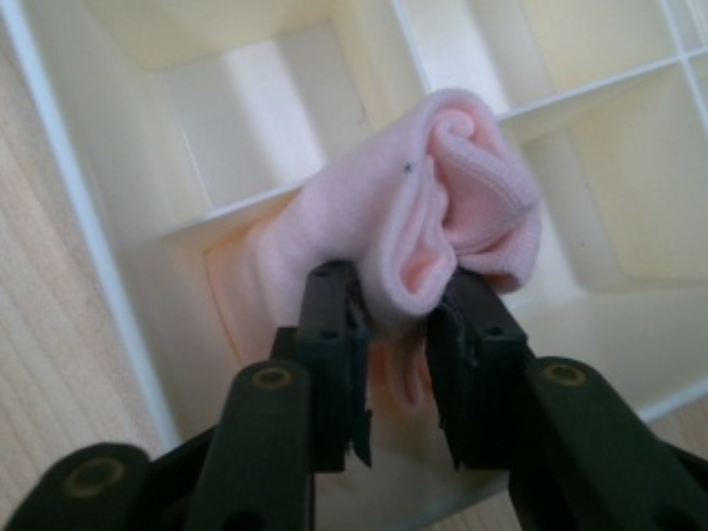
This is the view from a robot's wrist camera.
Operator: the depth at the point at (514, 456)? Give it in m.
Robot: 0.074 metres
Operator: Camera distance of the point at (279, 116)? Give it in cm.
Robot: 14.9 centimetres
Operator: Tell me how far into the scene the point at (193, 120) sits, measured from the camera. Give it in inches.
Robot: 5.7 inches
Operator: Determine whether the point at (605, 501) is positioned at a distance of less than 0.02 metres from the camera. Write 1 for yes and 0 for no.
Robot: 0
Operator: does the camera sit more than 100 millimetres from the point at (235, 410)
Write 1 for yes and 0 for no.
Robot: 0
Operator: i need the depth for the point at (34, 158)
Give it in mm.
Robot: 140 millimetres
